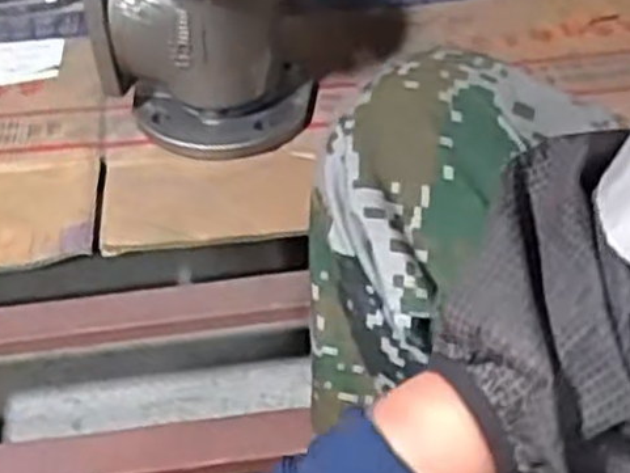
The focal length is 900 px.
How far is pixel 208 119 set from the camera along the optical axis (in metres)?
0.869

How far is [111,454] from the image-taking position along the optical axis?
613 mm

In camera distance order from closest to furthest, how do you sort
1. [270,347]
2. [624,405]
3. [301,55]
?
1. [624,405]
2. [270,347]
3. [301,55]

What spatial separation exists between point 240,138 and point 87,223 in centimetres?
18.4

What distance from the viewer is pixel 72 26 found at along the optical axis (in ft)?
3.318

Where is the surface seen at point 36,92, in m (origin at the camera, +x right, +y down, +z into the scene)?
(-0.293, -0.152, 0.934)

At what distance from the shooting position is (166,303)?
0.718m

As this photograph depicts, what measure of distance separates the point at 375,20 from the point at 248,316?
0.460 metres

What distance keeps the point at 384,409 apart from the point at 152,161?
57.0cm

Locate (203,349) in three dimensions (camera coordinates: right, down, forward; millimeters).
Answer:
(-102, 103, 814)

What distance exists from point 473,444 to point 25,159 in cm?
65.4

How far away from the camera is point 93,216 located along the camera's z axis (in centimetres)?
76.2

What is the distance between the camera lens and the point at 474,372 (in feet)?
1.007

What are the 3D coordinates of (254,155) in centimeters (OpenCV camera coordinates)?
(-5.8, -7.7, 85.9)

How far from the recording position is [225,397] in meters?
0.810

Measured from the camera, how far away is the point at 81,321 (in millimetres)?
701

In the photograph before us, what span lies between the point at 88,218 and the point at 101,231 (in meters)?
0.017

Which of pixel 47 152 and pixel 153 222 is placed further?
pixel 47 152

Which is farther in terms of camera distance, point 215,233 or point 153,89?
point 153,89

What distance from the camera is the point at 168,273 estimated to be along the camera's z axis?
0.918 metres

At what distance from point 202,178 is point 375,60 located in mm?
271

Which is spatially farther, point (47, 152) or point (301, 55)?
point (301, 55)

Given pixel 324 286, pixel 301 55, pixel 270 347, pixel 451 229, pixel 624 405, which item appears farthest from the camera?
pixel 301 55
